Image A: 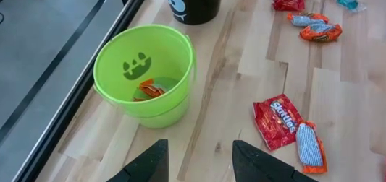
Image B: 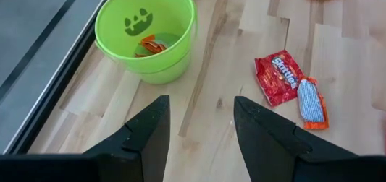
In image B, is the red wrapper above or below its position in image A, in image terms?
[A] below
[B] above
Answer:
B
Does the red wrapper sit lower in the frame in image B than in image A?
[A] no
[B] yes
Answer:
A
